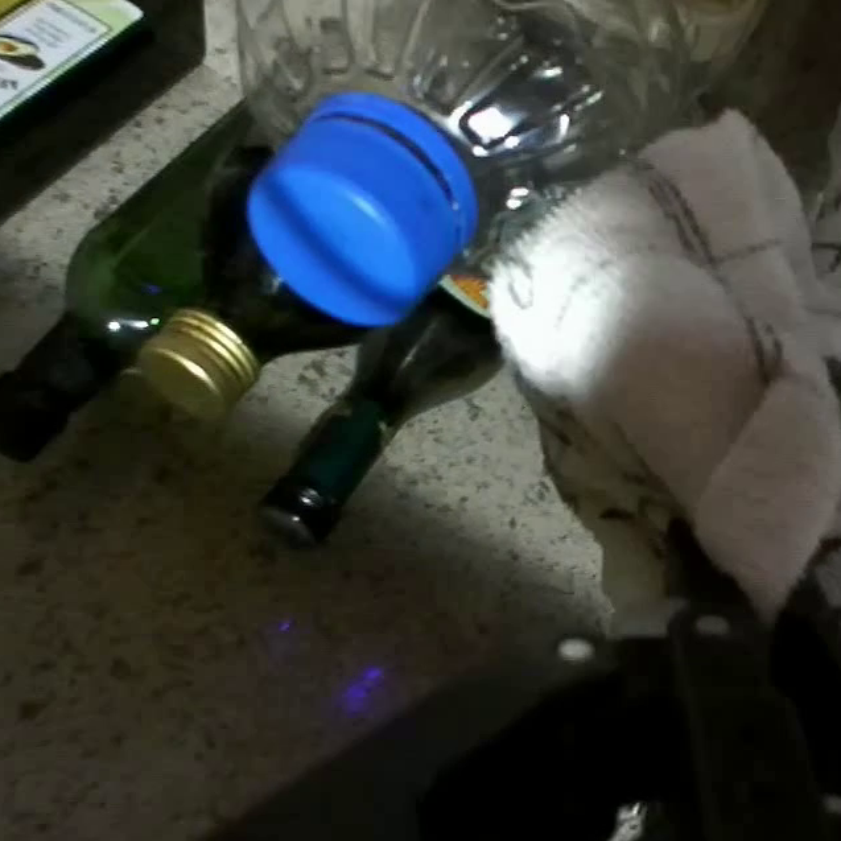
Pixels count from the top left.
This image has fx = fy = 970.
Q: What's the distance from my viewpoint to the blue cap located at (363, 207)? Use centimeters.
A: 18.4 centimeters from the camera.
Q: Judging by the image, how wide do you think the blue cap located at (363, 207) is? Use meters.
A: Looks like 0.039 meters.
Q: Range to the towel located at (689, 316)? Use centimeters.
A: 15.2 centimeters or so.
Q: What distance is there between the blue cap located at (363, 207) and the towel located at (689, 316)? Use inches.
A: About 2.8 inches apart.
